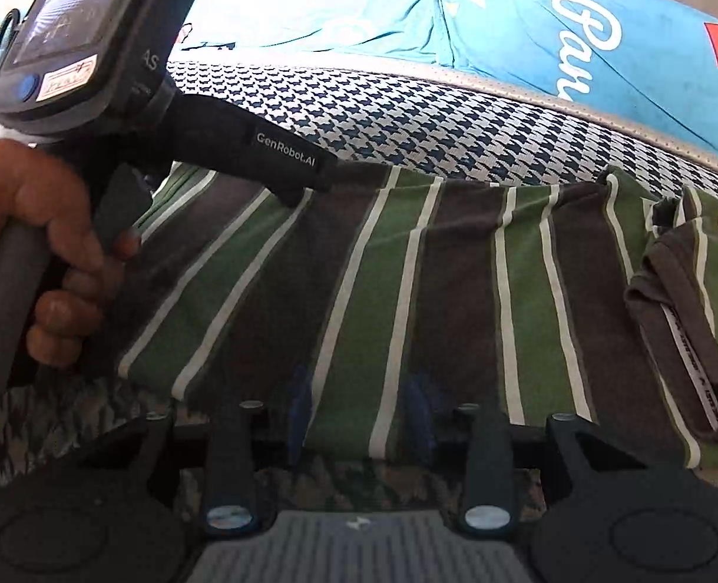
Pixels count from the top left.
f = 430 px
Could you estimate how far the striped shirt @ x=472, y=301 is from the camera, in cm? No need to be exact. About 21 cm from the camera.
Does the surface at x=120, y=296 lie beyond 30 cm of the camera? no
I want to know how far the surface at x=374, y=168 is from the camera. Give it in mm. Its depth is about 292 mm.
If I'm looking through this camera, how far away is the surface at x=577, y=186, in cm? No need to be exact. It's roughly 25 cm from the lens.
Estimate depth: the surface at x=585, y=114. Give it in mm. 404 mm, roughly.
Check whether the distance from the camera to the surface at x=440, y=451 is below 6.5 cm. no
